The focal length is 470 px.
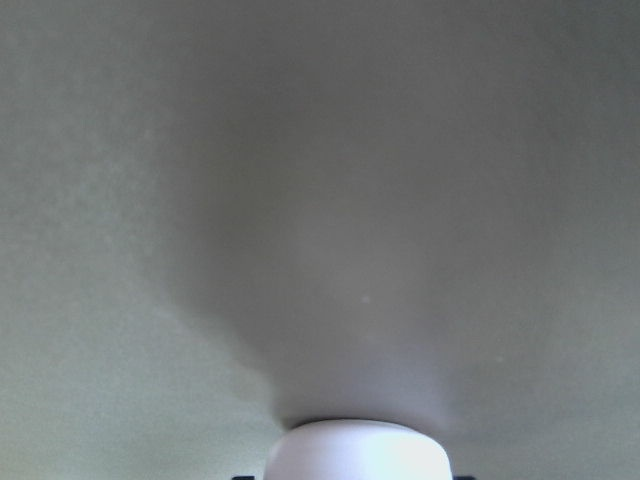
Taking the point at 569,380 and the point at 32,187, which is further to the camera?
the point at 569,380

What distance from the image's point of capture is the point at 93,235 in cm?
7.7

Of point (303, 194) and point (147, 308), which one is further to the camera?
point (147, 308)

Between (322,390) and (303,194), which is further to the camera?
(322,390)

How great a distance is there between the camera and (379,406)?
139 mm

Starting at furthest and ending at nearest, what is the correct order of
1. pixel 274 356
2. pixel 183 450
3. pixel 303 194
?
pixel 183 450, pixel 274 356, pixel 303 194

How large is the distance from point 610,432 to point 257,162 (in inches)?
5.96

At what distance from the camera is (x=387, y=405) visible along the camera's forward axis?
13.8 cm

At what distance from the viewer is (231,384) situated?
0.133 metres

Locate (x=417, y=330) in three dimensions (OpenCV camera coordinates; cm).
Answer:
(2.0, 1.8, 9.7)

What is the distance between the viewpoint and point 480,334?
0.318 feet

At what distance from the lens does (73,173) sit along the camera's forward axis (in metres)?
0.065

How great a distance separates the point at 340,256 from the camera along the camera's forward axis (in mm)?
77

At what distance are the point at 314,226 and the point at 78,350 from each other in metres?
0.083

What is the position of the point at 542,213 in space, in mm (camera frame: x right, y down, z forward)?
(31, -4, 65)

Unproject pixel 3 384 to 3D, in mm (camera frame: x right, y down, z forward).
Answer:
(-100, 45, 146)

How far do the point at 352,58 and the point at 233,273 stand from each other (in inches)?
1.87

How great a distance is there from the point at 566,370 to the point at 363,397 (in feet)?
0.176

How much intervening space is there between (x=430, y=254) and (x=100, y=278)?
0.061 metres

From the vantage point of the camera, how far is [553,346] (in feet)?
0.327

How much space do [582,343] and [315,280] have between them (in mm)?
60

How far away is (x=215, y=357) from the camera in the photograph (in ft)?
0.384

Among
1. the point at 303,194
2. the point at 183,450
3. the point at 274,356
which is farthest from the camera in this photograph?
the point at 183,450
